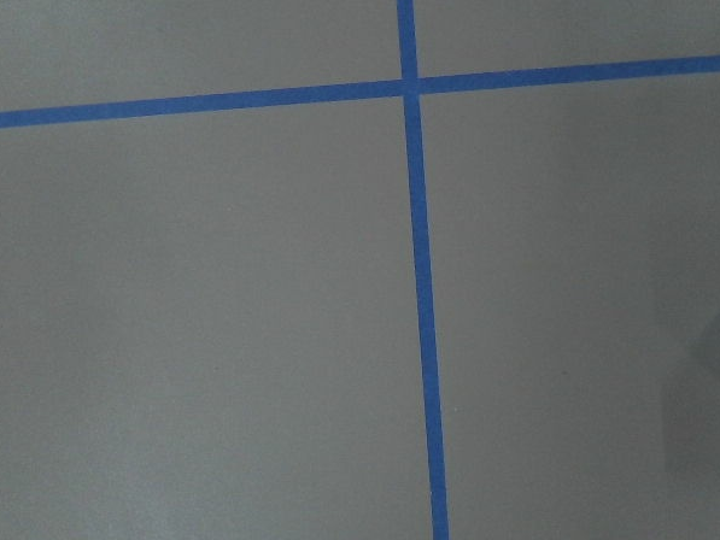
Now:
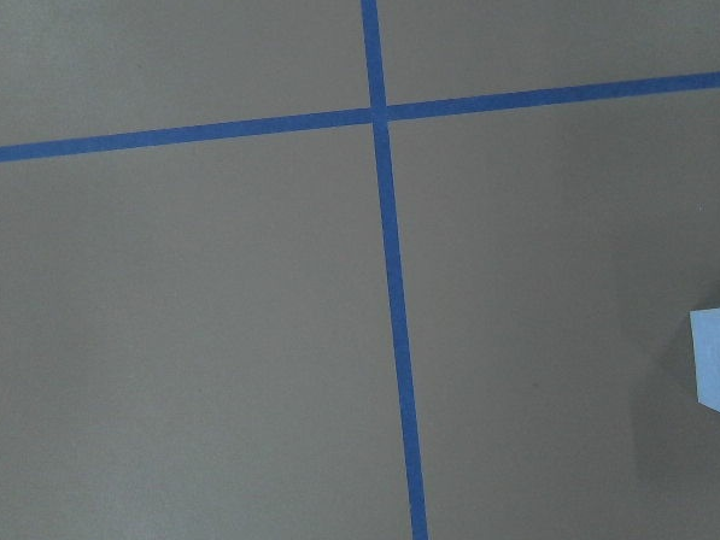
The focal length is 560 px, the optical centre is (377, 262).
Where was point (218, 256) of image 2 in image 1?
[239, 231]
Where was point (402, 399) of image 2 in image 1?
[426, 384]
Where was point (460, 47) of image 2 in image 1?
[497, 18]
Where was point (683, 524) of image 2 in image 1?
[711, 519]
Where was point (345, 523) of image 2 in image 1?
[364, 510]
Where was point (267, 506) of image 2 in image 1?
[283, 491]
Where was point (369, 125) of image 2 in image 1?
[400, 98]
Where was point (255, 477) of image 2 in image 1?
[271, 461]
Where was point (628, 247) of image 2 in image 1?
[666, 232]
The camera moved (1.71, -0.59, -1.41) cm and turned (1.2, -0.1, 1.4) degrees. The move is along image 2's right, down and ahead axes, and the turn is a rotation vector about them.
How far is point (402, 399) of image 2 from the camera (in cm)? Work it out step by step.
In image 1: (426, 384)
Lens distortion: small
With the camera's turn undone = (426, 384) rotated by (-1.2, 0.1, -1.4) degrees = (430, 395)
Parallax in x = 430 - 402 = 28 px
Pixels from centre = 430 - 377 = 53 px
Depth = (focal length × move right - pixels from centre × move ahead) / parallax = (560 × 1.71 - 53 × (-1.41)) / 28 = (957.6 - (-74.73)) / 28 = 1032.33 / 28 = 36.9 cm
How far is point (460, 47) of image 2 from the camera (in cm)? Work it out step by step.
In image 1: (497, 18)
Lens distortion: small
With the camera's turn undone = (497, 18) rotated by (-1.2, 0.1, -1.4) degrees = (491, 29)
Parallax in x = 491 - 460 = 31 px
Pixels from centre = 491 - 377 = 114 px
Depth = (focal length × move right - pixels from centre × move ahead) / parallax = (560 × 1.71 - 114 × (-1.41)) / 31 = (957.6 - (-160.74)) / 31 = 1118.34 / 31 = 36.1 cm
